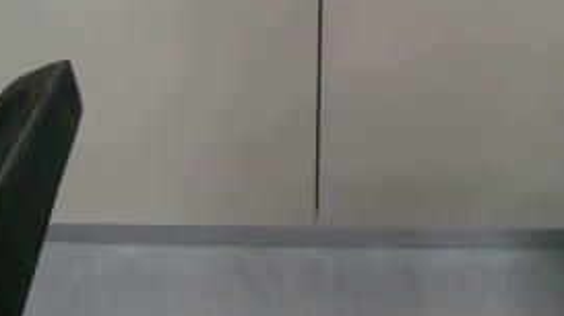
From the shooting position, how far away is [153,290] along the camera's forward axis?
805 millimetres

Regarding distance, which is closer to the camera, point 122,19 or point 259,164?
point 122,19

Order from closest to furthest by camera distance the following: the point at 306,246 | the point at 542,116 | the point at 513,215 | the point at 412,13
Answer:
1. the point at 412,13
2. the point at 542,116
3. the point at 513,215
4. the point at 306,246

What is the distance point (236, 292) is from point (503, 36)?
0.434 metres

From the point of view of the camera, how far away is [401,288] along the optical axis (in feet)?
2.644

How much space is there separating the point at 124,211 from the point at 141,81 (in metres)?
0.188

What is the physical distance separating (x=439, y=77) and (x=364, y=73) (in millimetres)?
64

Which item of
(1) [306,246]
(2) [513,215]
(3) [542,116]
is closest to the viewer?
(3) [542,116]

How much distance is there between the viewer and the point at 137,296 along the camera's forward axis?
2.621ft

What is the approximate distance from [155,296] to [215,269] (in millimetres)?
76

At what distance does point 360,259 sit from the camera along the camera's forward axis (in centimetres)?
83.4

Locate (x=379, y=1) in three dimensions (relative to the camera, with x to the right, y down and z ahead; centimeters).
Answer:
(7.4, -12.2, 51.5)

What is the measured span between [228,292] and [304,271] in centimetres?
9.4

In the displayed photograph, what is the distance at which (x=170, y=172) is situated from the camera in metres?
0.671

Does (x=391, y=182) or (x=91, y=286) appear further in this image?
(x=91, y=286)

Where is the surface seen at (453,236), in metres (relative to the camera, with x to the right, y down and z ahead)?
(0.207, 0.094, 0.829)

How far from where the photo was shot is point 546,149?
64.0 centimetres

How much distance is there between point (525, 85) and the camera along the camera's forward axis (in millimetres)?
580

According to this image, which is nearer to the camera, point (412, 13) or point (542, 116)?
point (412, 13)

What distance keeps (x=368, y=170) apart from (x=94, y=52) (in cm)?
28.3

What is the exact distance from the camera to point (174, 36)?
0.543m

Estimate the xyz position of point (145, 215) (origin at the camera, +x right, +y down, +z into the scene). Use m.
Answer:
(-0.145, 0.060, 0.721)

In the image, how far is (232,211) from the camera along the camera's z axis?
2.350 ft
